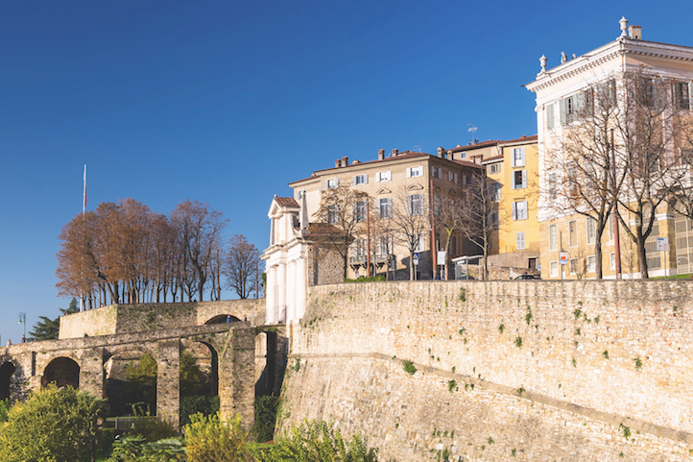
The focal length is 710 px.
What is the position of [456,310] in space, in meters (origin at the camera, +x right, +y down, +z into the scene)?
(4.24, 3.07, 27.28)

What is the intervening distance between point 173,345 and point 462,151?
3828 centimetres

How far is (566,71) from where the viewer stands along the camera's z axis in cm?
4202

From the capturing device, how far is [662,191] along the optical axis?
2792cm

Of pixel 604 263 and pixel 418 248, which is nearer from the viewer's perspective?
pixel 604 263

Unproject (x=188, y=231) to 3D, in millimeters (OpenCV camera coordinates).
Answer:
(-15934, 7, 72585)

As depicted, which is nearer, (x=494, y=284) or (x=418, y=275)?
(x=494, y=284)

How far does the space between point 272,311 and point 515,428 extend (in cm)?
2767

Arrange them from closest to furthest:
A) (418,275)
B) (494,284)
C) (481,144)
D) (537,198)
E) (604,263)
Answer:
(494,284)
(604,263)
(537,198)
(418,275)
(481,144)

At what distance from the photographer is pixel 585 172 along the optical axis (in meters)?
28.8

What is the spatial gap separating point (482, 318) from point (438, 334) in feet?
9.89

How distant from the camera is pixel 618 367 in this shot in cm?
1965

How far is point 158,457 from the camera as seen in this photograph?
120 ft

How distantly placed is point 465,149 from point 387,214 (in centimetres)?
1350

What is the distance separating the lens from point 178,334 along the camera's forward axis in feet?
155

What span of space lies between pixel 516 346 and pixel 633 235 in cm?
703

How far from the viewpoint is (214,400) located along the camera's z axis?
45745 millimetres

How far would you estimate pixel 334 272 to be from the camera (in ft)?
144

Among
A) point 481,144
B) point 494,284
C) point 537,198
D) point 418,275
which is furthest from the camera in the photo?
point 481,144

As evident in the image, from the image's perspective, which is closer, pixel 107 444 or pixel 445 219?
pixel 107 444

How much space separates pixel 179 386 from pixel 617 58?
34256 mm

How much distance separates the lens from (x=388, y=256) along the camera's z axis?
2255 inches

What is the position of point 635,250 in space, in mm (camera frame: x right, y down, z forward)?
(15339, 1020, 37215)
